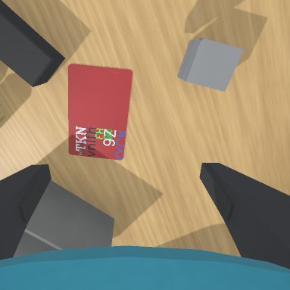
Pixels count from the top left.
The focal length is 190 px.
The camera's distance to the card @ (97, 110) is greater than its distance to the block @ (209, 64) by 4 cm.
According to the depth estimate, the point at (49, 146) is 18 cm from the camera.
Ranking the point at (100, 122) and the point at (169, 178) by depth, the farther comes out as the point at (169, 178).
